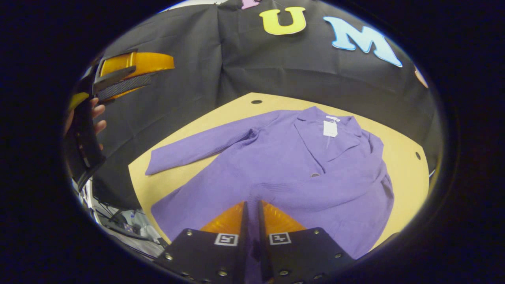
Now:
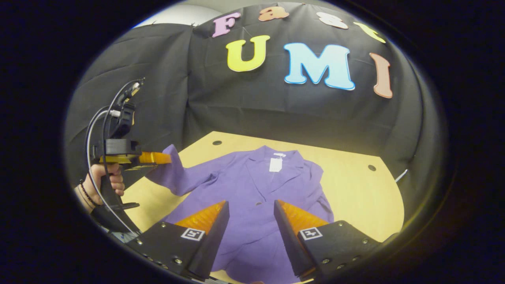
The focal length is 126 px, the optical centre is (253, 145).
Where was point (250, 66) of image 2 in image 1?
[290, 29]
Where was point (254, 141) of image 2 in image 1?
[300, 103]
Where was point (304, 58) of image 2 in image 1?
[347, 30]
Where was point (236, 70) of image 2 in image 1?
[275, 34]
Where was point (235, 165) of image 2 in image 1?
[281, 124]
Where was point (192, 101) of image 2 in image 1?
[227, 66]
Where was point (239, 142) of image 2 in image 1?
[284, 104]
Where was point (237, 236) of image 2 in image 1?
hidden
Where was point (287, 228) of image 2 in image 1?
on the gripper
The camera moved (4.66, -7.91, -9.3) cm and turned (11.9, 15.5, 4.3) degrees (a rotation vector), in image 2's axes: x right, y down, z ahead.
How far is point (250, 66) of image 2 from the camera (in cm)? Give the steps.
In image 1: (290, 29)
Lens distortion: too large to triangulate
Depth by eye ~ 59.3 cm
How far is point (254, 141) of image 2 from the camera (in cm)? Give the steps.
In image 1: (300, 103)
Lens distortion: too large to triangulate
Depth by eye ~ 68.1 cm
